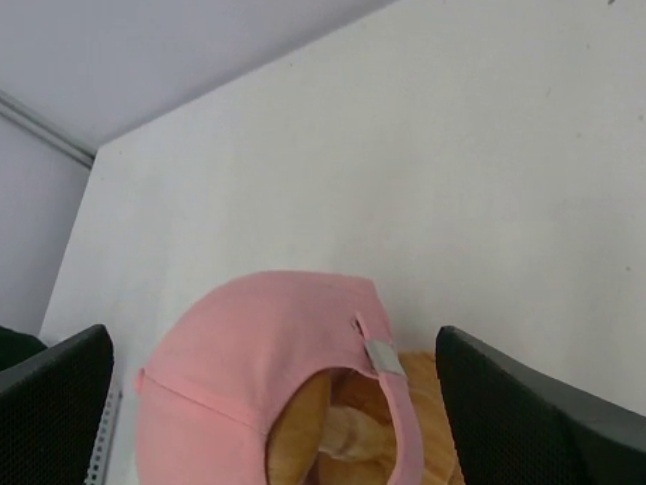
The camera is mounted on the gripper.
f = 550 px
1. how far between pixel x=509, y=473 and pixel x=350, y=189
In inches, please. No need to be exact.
about 19in
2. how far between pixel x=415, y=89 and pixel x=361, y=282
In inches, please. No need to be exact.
about 13in
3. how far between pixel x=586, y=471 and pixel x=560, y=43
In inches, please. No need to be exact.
about 20in
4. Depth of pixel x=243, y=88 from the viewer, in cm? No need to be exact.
about 79cm
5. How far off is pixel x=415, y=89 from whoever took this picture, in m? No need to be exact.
about 0.59m
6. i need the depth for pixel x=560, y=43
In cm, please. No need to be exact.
about 51cm
